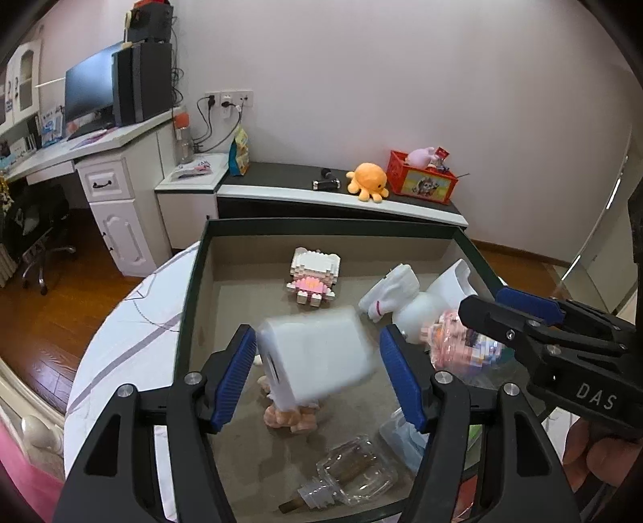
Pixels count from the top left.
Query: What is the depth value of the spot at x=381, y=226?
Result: 24.5 cm
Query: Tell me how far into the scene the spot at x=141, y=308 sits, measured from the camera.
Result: 19.1 cm
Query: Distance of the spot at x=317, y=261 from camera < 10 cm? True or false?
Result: False
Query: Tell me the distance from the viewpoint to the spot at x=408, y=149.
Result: 116.7 cm
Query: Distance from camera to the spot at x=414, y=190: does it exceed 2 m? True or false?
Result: False
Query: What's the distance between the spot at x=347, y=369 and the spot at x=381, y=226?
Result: 17.9 cm
